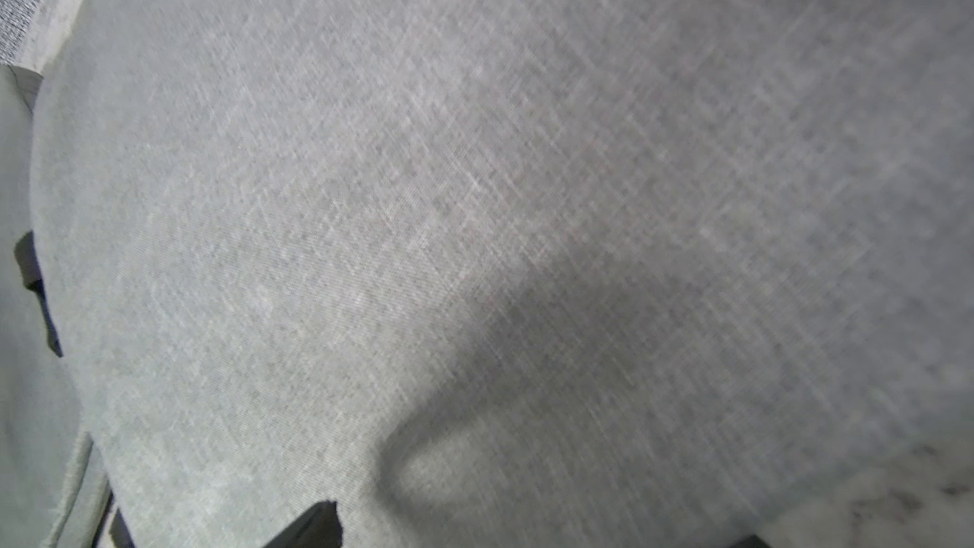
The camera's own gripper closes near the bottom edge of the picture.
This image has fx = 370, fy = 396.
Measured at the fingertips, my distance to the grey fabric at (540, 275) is 0.062 metres.
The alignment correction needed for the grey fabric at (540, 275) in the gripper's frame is 0.003 metres to the right and 0.058 metres up.
